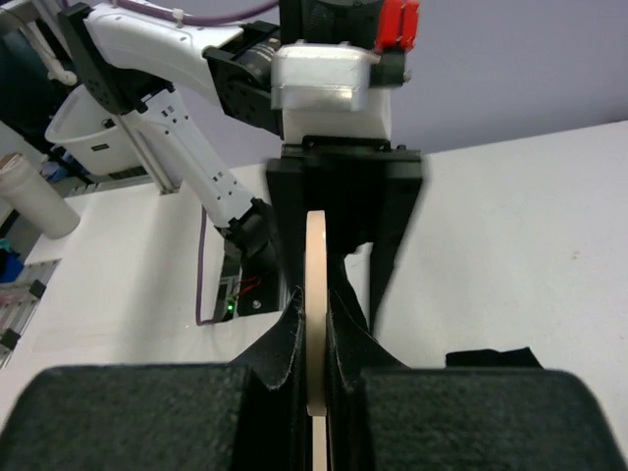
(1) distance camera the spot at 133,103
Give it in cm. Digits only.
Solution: 43.7
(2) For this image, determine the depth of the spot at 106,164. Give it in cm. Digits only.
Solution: 101.8
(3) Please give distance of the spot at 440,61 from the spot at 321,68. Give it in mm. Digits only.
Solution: 633
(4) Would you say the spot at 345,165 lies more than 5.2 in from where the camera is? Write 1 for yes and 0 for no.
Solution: 1
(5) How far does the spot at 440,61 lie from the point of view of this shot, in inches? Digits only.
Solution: 27.8
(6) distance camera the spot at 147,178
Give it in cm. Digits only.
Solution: 95.0
